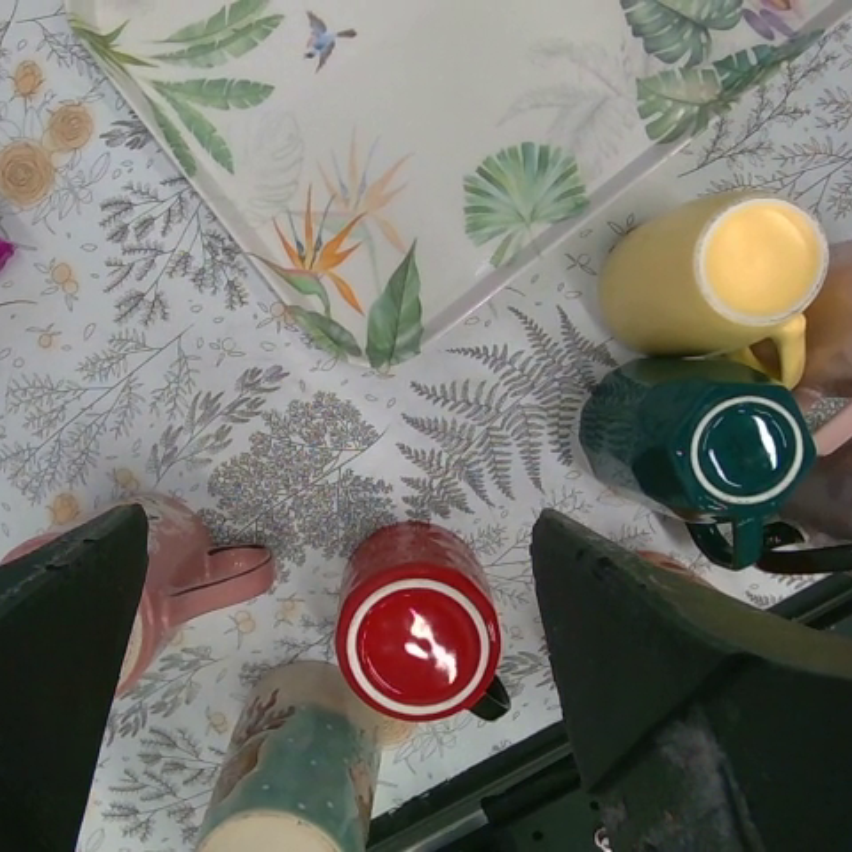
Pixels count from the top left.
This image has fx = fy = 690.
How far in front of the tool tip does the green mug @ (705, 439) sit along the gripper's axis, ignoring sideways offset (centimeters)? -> Looks like 10.7 centimeters.
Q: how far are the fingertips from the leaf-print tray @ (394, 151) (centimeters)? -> roughly 30.9 centimeters
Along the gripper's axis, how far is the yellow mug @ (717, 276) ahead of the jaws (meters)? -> 0.164 meters from the fingertips.
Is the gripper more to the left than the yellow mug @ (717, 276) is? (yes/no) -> yes
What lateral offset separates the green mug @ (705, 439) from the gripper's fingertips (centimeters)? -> 15.6 centimeters to the right to line up with the green mug @ (705, 439).
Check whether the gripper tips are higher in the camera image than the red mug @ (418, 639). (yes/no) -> Yes.
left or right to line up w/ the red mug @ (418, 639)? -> The answer is right.
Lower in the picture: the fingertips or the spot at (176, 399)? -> The fingertips are lower in the picture.
